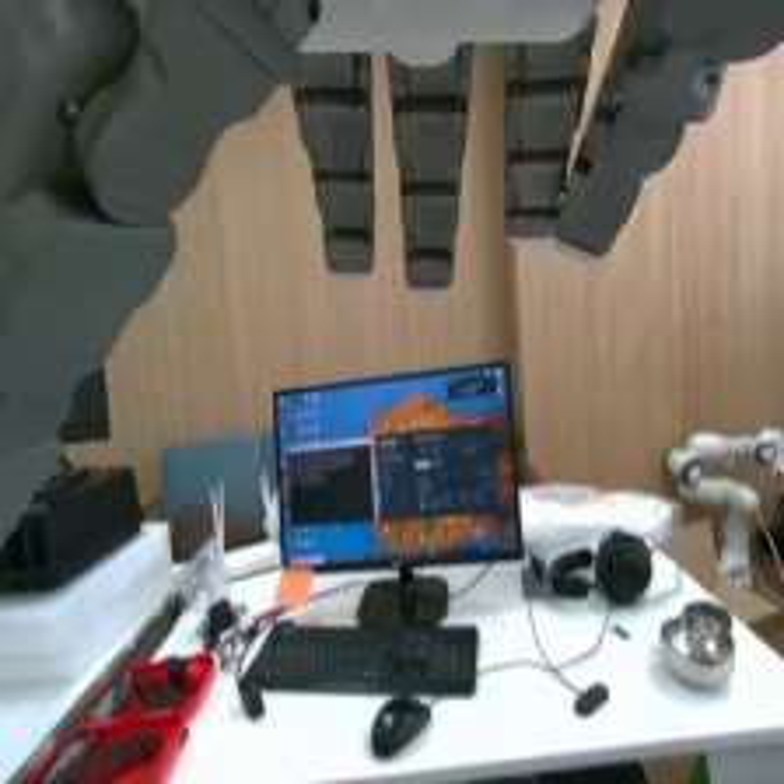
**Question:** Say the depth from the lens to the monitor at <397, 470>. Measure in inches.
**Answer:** Around 42.0 inches.

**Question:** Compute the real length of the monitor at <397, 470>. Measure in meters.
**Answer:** Around 0.529 meters.

